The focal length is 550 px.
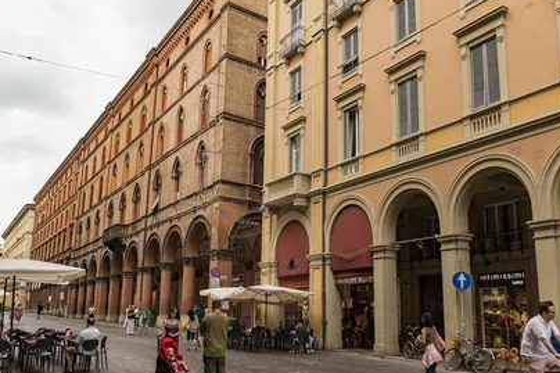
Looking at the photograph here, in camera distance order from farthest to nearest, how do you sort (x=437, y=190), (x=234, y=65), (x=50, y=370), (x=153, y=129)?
(x=153, y=129) > (x=234, y=65) > (x=437, y=190) > (x=50, y=370)

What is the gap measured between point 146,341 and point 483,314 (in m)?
14.2

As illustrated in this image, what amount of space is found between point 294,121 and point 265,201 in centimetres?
373

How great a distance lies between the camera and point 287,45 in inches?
990

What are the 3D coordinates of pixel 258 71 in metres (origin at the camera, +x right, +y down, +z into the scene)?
(-1.26, -6.81, 32.78)

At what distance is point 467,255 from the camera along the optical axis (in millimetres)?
15819

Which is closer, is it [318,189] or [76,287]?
[318,189]

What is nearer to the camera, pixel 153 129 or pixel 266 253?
pixel 266 253

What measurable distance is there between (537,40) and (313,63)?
10.7 m

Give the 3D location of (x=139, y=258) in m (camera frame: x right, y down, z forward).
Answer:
(-10.01, 5.14, 39.65)

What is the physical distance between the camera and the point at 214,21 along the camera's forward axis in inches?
1322

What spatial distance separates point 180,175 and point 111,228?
37.2ft

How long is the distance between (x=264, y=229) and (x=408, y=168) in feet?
29.5

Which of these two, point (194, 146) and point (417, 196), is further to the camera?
point (194, 146)

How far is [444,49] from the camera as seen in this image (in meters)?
16.9

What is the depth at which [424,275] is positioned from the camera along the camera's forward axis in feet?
70.7

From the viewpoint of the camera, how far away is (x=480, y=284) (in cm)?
1884

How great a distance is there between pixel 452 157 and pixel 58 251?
63781mm

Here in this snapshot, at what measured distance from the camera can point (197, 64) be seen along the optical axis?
116ft

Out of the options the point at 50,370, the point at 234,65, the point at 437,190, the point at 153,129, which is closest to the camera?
the point at 50,370

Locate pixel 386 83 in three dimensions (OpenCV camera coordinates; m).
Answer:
(3.71, -3.59, 19.15)

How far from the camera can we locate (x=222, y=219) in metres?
29.4

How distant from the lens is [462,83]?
52.7 feet
